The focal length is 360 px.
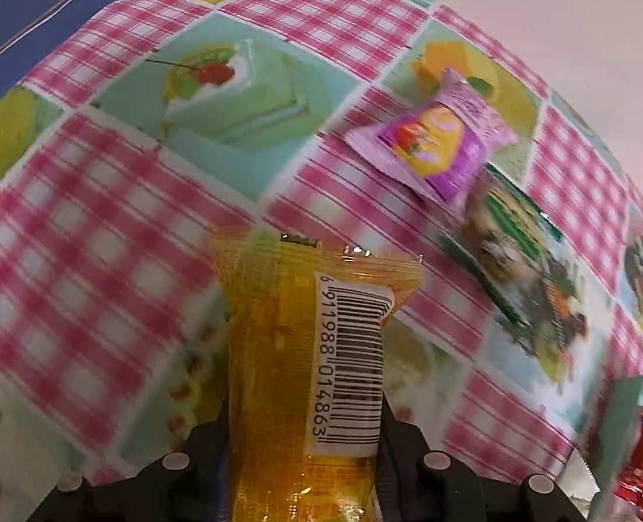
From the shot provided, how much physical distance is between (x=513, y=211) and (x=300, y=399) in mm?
158

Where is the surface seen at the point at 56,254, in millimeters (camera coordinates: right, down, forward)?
(-99, -6, 108)

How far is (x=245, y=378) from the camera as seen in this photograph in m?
0.08

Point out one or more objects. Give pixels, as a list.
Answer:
- crinkly clear yellow packet (303, 387)

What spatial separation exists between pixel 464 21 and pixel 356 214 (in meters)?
0.25

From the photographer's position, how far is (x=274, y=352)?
8.5 cm

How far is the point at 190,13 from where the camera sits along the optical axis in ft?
0.55

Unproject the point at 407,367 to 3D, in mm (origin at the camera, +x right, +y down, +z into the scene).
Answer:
(33, 40, 130)

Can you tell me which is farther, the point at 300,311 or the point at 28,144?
the point at 28,144

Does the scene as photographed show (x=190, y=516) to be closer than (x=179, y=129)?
Yes

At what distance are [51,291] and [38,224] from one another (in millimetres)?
30

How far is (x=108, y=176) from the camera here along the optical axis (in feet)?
0.40

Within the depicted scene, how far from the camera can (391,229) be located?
149 millimetres

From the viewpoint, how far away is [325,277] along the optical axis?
0.309 ft

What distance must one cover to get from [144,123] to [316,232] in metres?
0.09

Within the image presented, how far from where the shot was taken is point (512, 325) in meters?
0.15

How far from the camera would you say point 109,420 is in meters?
0.10

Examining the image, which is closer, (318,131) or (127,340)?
(127,340)
